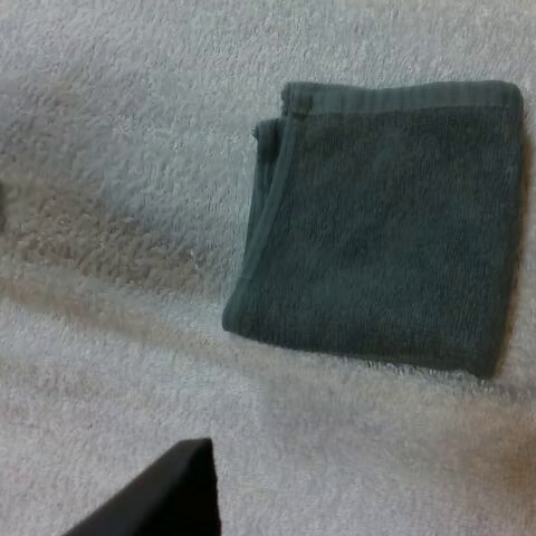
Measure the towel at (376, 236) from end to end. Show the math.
Physical size ≈ 14.7 cm
Opposite edges: (359, 357), (398, 88)
Size in pixels = √((398 − 359)² + (357 − 88)²) = 272 px
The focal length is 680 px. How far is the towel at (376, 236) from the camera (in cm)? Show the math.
Depth = focal length × physical size / size in pixels = 680 × 14.7 / 272 = 36.8 cm
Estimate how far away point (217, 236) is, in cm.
38.7
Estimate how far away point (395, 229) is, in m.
0.361
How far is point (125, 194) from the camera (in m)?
0.398
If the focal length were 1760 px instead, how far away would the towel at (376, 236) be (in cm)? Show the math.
Depth = focal length × physical size / size in pixels = 1760 × 14.7 / 272 = 95.1 cm
